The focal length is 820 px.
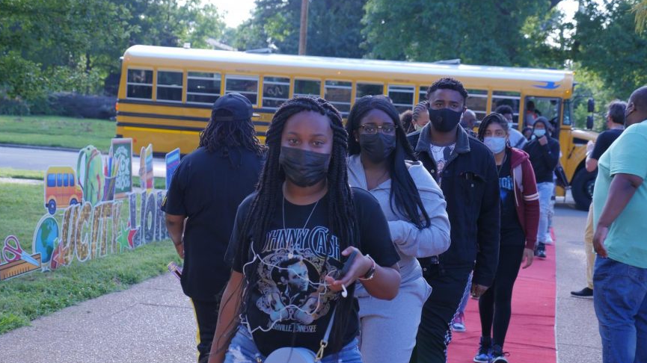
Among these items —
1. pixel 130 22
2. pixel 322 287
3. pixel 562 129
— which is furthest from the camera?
pixel 130 22

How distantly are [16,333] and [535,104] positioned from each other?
14.6 metres

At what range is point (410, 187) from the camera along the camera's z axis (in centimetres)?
383

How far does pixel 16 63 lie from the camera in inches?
414

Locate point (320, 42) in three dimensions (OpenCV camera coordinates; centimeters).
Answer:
(-15, -698, 4121)

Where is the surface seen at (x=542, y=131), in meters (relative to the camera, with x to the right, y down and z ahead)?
(2.92, -0.67, 10.92)

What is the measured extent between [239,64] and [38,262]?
12003 millimetres

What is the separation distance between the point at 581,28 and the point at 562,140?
29.2 ft

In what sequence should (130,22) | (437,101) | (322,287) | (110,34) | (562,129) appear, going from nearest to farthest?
(322,287) < (437,101) < (110,34) < (562,129) < (130,22)

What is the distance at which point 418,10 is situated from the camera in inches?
1072

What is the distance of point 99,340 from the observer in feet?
20.2

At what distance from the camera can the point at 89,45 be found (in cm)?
1156

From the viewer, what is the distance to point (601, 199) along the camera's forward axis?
479 cm

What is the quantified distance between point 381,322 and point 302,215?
102 centimetres

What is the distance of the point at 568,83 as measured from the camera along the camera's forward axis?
18421mm

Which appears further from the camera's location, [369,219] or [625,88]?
[625,88]

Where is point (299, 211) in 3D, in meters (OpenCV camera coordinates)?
(-0.08, 0.10, 2.87)

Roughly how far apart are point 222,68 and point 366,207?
16787 millimetres

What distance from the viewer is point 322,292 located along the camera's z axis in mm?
2762

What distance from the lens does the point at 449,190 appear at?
4600mm

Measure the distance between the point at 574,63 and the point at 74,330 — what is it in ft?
81.8

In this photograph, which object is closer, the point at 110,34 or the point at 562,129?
the point at 110,34

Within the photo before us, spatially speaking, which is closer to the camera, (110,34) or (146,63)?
(110,34)
